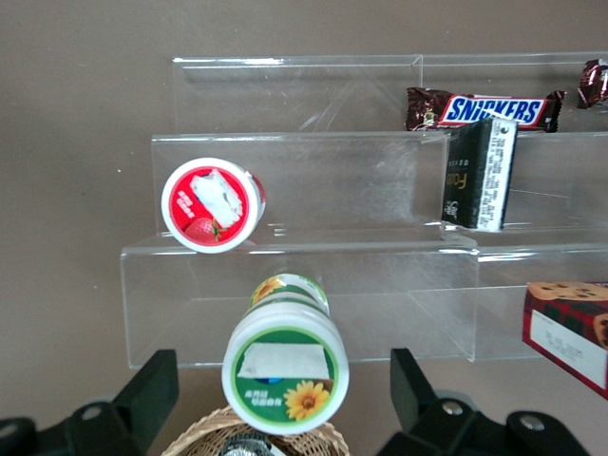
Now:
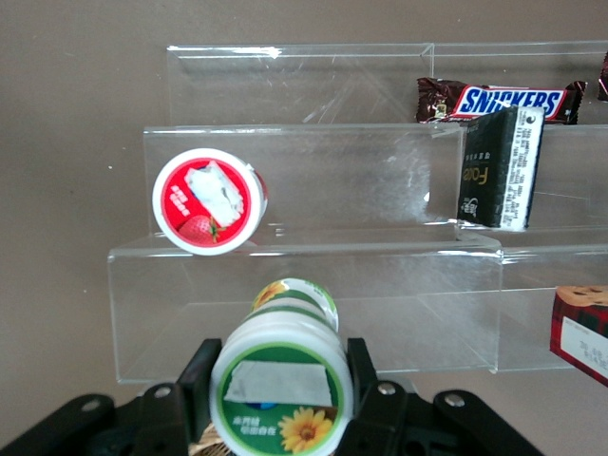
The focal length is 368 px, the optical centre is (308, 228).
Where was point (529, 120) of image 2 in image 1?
[503, 130]
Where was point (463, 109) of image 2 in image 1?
[449, 117]
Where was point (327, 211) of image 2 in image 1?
[320, 213]
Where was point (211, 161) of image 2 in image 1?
[213, 169]
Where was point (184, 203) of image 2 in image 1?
[190, 207]
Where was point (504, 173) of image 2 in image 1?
[481, 179]
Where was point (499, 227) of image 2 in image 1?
[476, 228]
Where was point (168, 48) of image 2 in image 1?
[174, 60]
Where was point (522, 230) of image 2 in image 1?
[498, 231]
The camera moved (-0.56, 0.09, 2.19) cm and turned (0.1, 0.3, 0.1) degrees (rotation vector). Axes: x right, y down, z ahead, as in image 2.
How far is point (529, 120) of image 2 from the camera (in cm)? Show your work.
Match in image 1: (503, 130)
Lens distortion: small
Corrected for the turn = (503, 130) rotated by (-0.1, -0.3, -0.1) degrees = (500, 131)
Disparity in x = 500 - 529 = -29 px
Pixels from centre = 500 - 308 = 192 px
Depth = (focal length * move right - pixels from centre * move ahead) / disparity = (368 * (-0.56) - 192 * 2.19) / (-29) = (-206.08 - 420.48) / (-29) = -626.56 / (-29) = 21.6 cm
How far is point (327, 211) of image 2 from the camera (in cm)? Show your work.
Match in image 1: (320, 213)
Lens distortion: small
Corrected for the turn = (320, 213) rotated by (-0.1, -0.3, -0.1) degrees = (318, 214)
Disparity in x = 318 - 327 = -9 px, too small to triangulate
Estimated depth: about 27.3 cm
